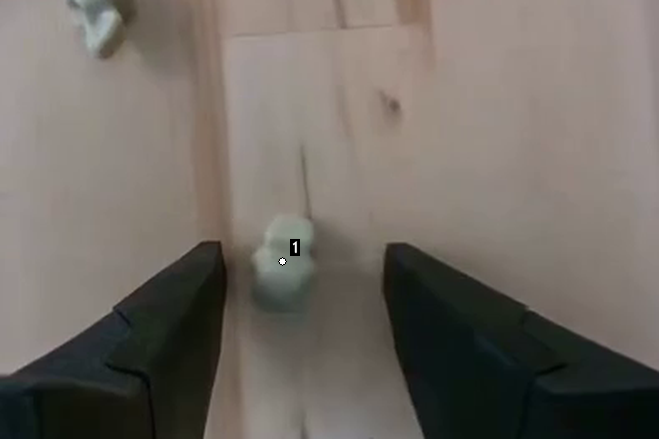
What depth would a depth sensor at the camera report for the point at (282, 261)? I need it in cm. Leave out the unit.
10.7

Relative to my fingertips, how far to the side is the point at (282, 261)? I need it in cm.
left 0.6

